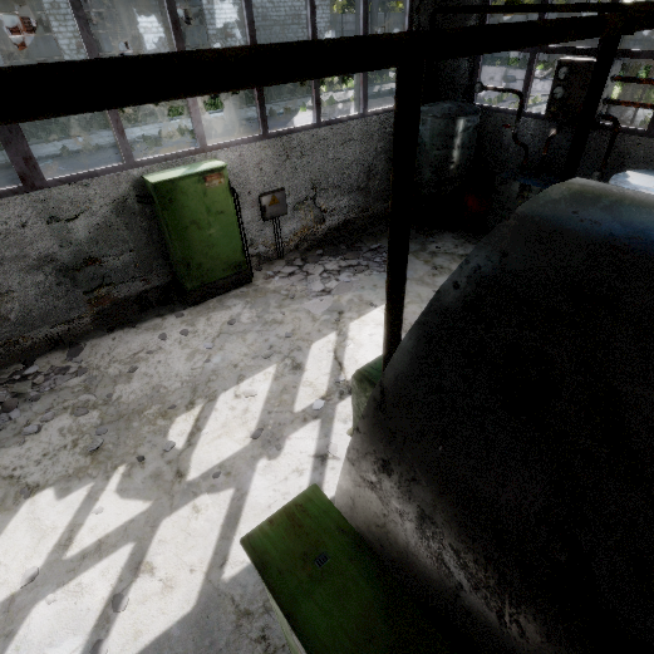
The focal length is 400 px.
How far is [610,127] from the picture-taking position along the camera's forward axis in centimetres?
749

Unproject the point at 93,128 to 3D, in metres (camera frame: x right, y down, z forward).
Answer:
(-12.14, -10.36, 21.35)

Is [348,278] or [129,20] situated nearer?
[348,278]

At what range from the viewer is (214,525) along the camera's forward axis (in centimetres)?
472

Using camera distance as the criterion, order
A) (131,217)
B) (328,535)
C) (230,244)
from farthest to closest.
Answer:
(230,244) → (131,217) → (328,535)

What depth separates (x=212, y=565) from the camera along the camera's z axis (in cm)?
438

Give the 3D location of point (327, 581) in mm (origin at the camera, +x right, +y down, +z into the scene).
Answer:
(3, 1241, 1973)

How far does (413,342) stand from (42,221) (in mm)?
6654

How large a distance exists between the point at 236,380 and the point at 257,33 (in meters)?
31.4

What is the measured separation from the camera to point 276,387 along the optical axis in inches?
249

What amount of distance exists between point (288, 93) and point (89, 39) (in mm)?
24675

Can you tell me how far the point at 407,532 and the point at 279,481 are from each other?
3255 millimetres

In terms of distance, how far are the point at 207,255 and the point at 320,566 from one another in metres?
6.75

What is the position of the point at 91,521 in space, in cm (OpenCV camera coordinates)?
(-275, 228, 484)

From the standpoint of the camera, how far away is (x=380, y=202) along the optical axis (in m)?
10.8

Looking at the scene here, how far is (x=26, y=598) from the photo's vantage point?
4.26m

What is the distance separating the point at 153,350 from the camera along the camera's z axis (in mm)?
7165

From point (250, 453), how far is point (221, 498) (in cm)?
67

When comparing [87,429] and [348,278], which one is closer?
[87,429]

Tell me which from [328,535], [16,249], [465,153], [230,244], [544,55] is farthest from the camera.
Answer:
[544,55]

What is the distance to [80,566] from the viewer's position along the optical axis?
446 cm

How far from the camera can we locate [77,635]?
157 inches

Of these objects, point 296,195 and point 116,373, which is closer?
point 116,373
